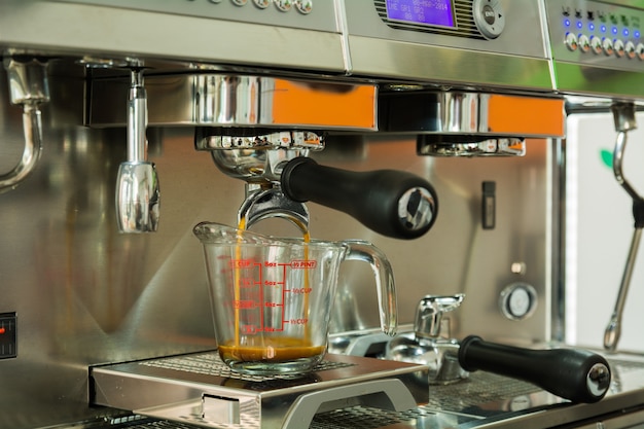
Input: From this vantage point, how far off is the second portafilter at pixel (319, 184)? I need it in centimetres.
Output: The image puts the second portafilter at pixel (319, 184) at a depth of 95.1 centimeters.
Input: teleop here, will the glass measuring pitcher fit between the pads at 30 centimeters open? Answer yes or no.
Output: yes
